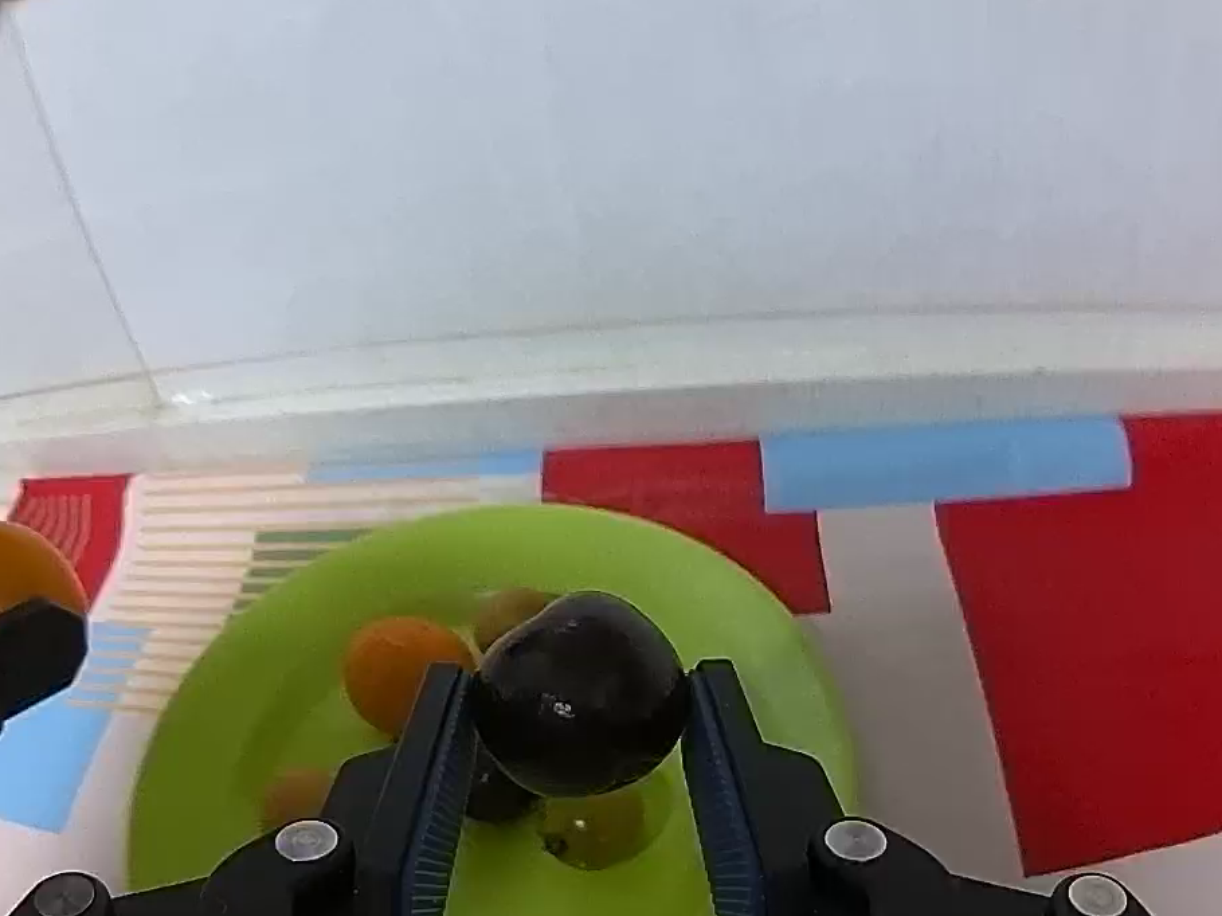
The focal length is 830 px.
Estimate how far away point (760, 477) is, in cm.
30.8
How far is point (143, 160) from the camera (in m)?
0.281
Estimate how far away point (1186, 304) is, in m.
0.277
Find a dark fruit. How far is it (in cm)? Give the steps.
Position in the image: (576, 704)
Opposite edges: (495, 759), (667, 641)
Apparent size = sqrt((667 - 495)^2 + (759 - 641)^2) = 209 px
Actual size: about 2.8 cm
Distance = focal length * actual size / apparent size = 830 * 2.8 / 209 = 11.1 cm
